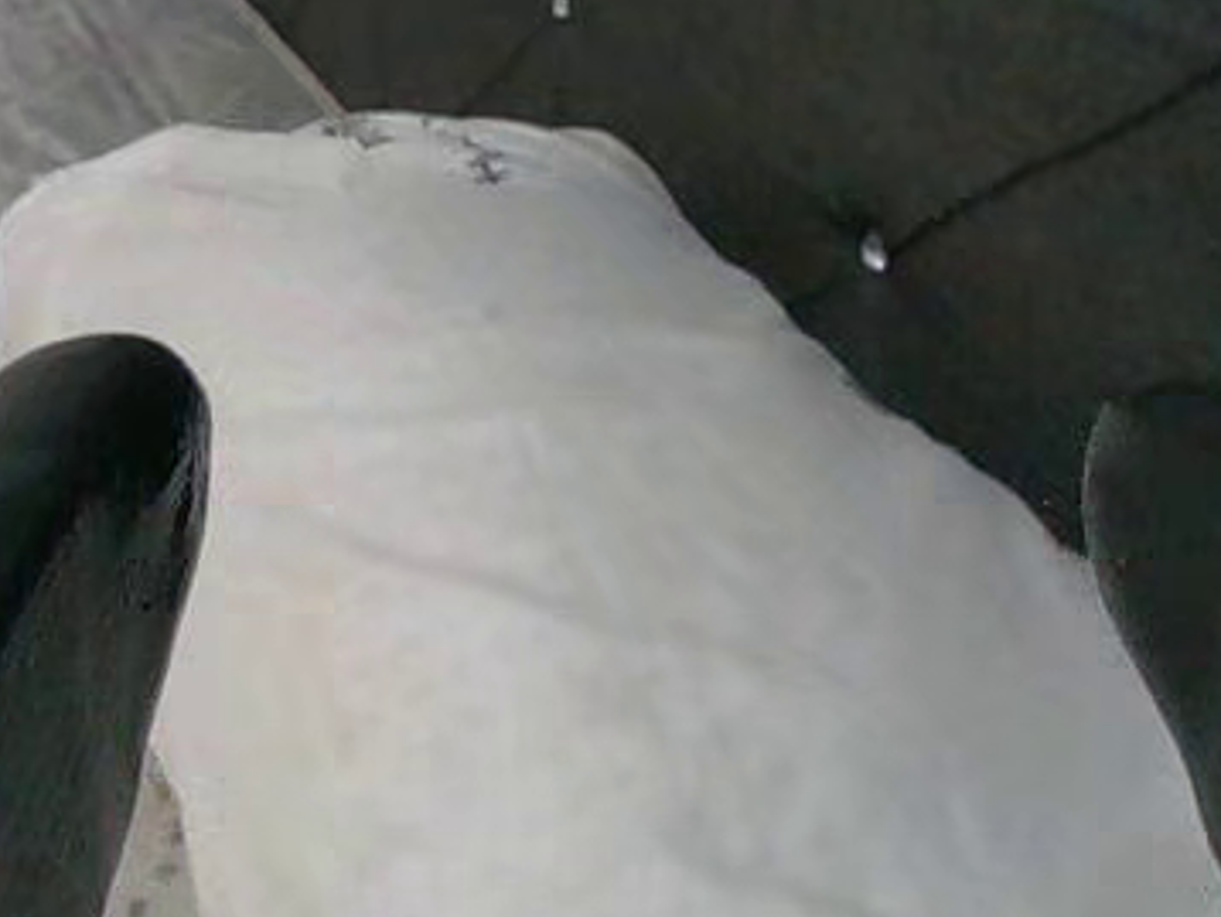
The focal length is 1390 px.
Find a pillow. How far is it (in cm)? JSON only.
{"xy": [677, 775], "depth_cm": 35.5}
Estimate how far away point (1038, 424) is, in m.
0.532
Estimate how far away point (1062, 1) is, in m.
0.515
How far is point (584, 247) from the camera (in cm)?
56.4
